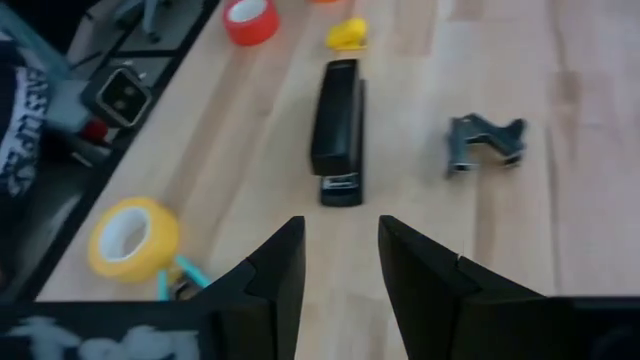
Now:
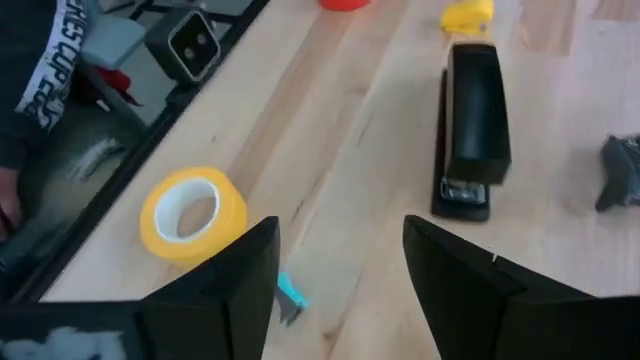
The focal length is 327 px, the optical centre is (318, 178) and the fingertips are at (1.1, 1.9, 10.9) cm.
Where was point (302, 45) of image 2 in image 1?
[220, 80]
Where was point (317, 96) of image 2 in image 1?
[231, 123]
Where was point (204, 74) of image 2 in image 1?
[138, 119]
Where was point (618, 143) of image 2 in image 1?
[457, 122]
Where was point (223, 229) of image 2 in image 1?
[154, 244]
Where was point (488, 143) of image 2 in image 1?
[339, 142]
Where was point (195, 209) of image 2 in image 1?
[136, 233]
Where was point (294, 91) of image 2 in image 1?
[213, 121]
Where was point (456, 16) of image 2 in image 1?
[336, 37]
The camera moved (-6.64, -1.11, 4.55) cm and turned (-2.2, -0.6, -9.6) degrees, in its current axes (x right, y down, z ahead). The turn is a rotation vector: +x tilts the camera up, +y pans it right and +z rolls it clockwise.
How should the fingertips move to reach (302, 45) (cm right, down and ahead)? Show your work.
Same point in image 1: (220, 80)
Lens distortion: small
Corrected for the turn = (220, 80) rotated by (2.2, 0.6, 9.6) degrees = (241, 52)
Parallax in x = 241 − 302 = -61 px
Pixels from centre = 241 − 318 = -77 px
Depth = (focal length × move right − pixels from centre × move ahead) / parallax = (327 × (-6.64) − (-77) × 4.55) / (-61) = (-2171.28 − (-350.35)) / (-61) = -1820.93 / (-61) = 29.9 cm
Right of the camera = (x − centre x) × depth / focal length = (302 − 318) × 29.9 / 327 = -1.5 cm
Down from the camera = (y − centre y) × depth / focal length = (45 − 178) × 29.9 / 327 = -12.2 cm
Offset = (right, down, depth) − fingertips = (-1.5, -12.2, 29.9) − (1.1, 1.9, 10.9) = (-2.6, -14.1, 19.0) cm
Between the fingers? no
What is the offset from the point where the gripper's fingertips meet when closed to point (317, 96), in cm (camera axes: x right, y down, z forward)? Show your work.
Same point in image 1: (231, 123)
Lens distortion: small
Corrected for the turn = (231, 123) rotated by (2.2, 0.6, 9.6) degrees = (245, 97)
Parallax in x = 245 − 317 = -72 px
Pixels from centre = 245 − 318 = -73 px
Depth = (focal length × move right − pixels from centre × move ahead) / parallax = (327 × (-6.64) − (-73) × 4.55) / (-72) = (-2171.28 − (-332.15)) / (-72) = -1839.13 / (-72) = 25.5 cm
Right of the camera = (x − centre x) × depth / focal length = (317 − 318) × 25.5 / 327 = -0.1 cm
Down from the camera = (y − centre y) × depth / focal length = (96 − 178) × 25.5 / 327 = -6.4 cm
Offset = (right, down, depth) − fingertips = (-0.1, -6.4, 25.5) − (1.1, 1.9, 10.9) = (-1.2, -8.3, 14.6) cm
Between the fingers? no
